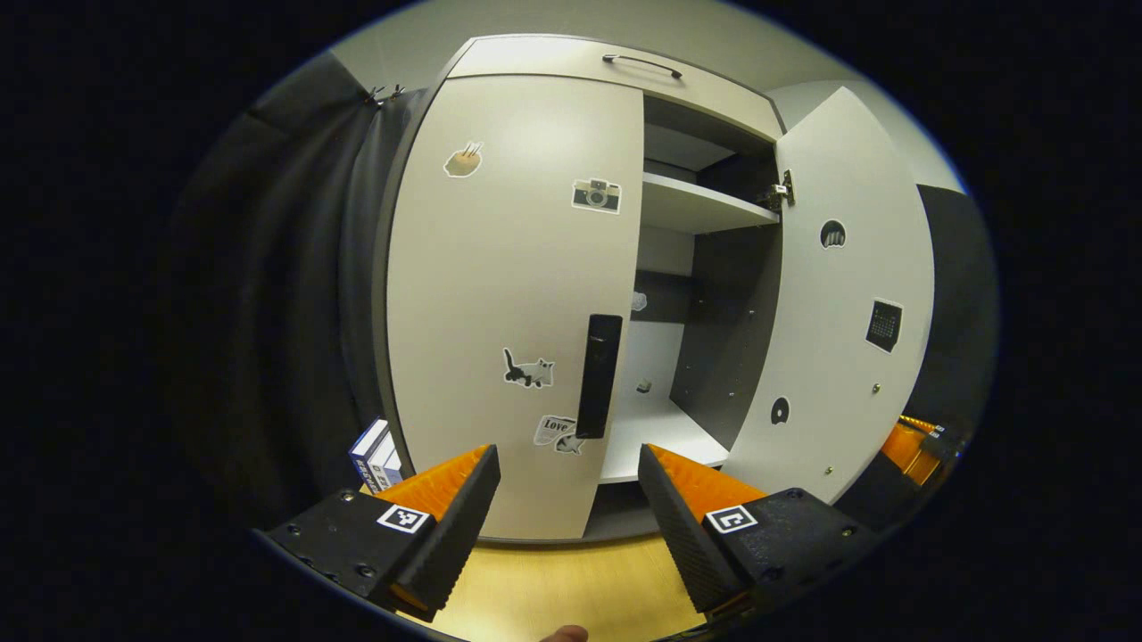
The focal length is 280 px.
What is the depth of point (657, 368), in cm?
63.2
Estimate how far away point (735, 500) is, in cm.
7.4
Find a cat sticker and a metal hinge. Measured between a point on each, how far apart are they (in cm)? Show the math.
Cat sticker: pixel (529, 375), depth ~ 28.3 cm
Metal hinge: pixel (779, 190), depth ~ 28.5 cm
Offset in the image plane ~ 44.3 cm
Depth offset = 28.5 - 28.3 = 0.2 cm
Total distance = sqrt(offset in the image plane**2 + depth offset**2) = sqrt(44.3**2 + 0.2**2) = 44.3 cm
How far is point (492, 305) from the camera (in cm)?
26.2
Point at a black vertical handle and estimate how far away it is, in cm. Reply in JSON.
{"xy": [604, 328], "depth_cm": 24.6}
